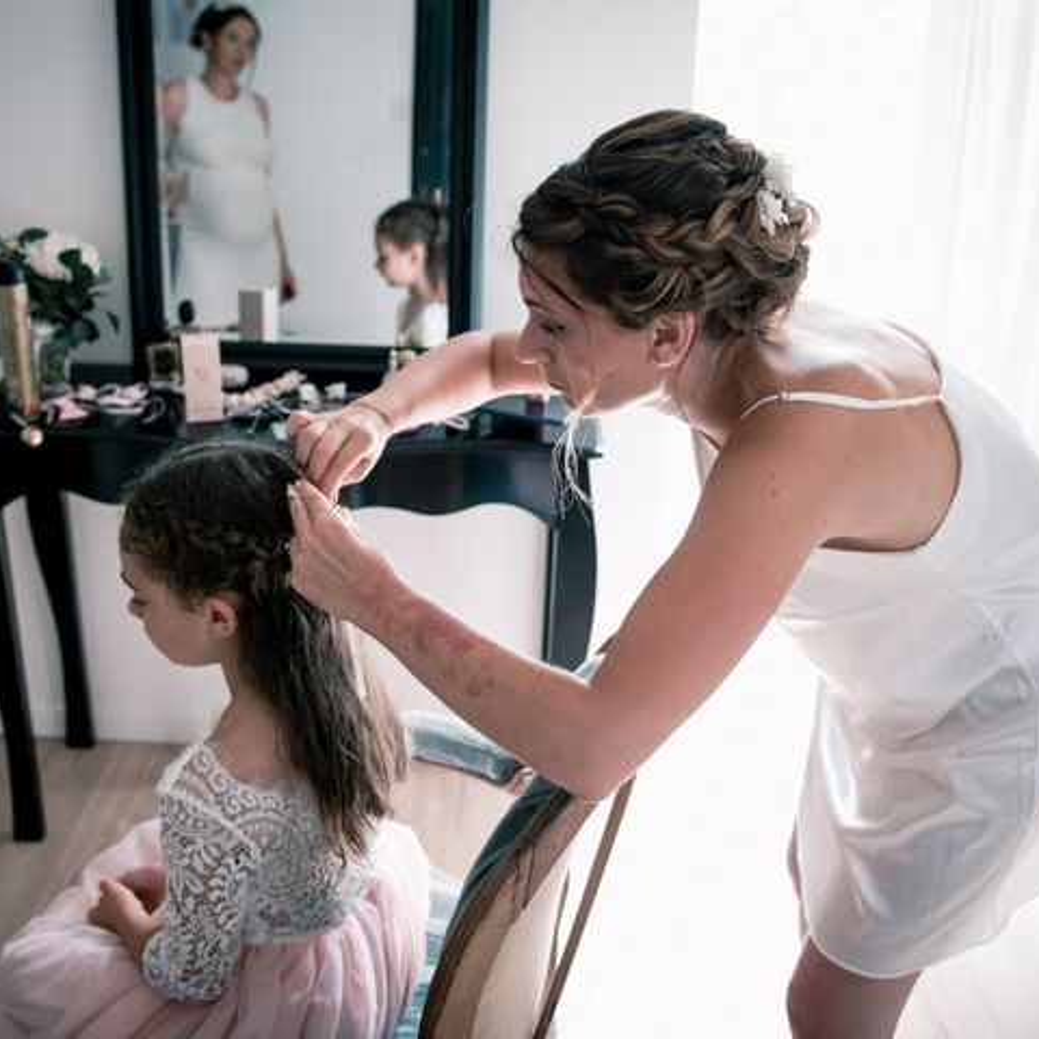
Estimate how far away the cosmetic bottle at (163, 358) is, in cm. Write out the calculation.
Edge pixels: (167, 328), (169, 388)
True span ≈ 10.2 cm
Span in the image = √((169 − 167)² + (388 − 328)²) = 60 px
Focal length ≈ 1140 px
Distance from the camera = focal length × true span ÷ span in the image = 1140 × 10.2 ÷ 60 = 193.8 cm
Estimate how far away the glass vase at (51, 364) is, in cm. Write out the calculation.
Edge pixels: (46, 322), (54, 396)
True span ≈ 12.5 cm
Span in the image = √((54 − 46)² + (396 − 322)²) = 74 px
Distance from the camera = focal length × true span ÷ span in the image = 1140 × 12.5 ÷ 74 = 192.6 cm
